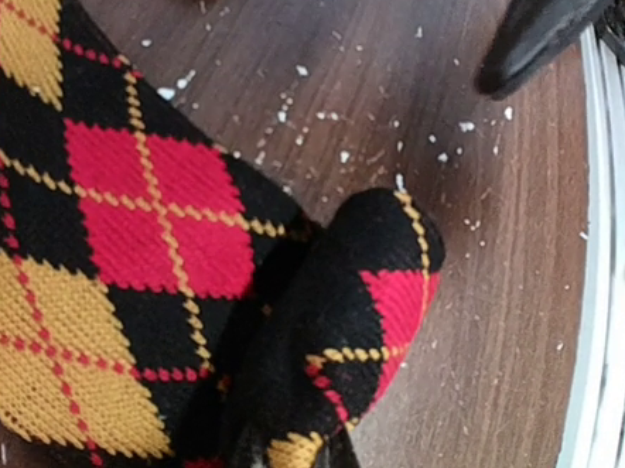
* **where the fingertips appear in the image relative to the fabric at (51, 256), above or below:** below
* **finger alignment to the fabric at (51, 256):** left 0.046 meters, up 0.041 meters
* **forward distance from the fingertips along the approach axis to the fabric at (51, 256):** 0.007 meters
